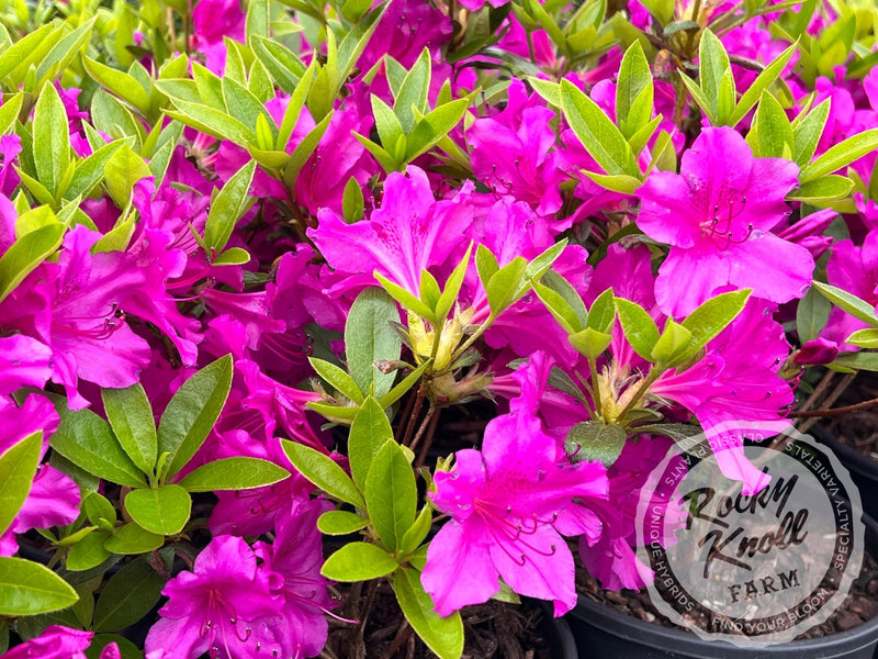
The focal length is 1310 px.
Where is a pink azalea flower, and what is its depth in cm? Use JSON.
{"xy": [509, 517], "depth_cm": 38.4}
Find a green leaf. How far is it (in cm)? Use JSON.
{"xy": [193, 413], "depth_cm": 39.8}
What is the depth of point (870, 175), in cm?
50.1
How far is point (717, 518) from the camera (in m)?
0.54
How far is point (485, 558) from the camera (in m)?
0.38
